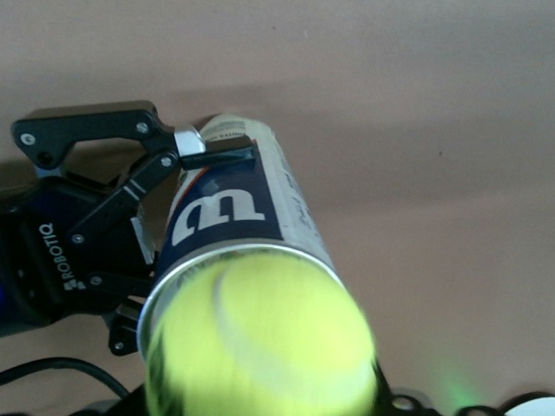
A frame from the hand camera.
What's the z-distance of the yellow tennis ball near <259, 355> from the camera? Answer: about 9.9 cm
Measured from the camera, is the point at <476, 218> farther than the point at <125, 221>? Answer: yes
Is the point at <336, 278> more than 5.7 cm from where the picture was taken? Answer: yes
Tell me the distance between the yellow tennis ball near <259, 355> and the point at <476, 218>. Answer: about 35.3 cm
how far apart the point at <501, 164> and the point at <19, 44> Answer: about 40.1 cm
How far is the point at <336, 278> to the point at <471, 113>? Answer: about 27.7 cm
